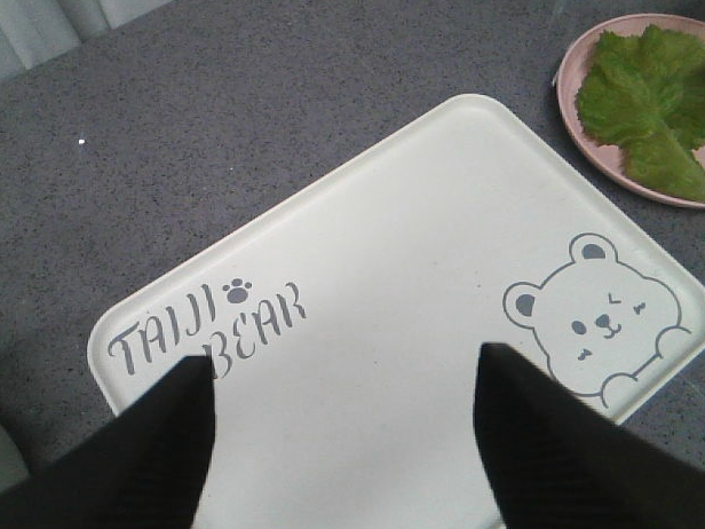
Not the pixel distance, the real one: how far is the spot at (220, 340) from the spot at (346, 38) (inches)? about 12.3 in
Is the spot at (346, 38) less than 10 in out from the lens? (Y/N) N
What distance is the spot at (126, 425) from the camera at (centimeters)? about 8.6 cm
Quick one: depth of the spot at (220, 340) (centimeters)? about 40.0 cm
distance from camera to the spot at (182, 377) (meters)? about 0.100 m
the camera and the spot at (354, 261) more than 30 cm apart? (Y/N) Y
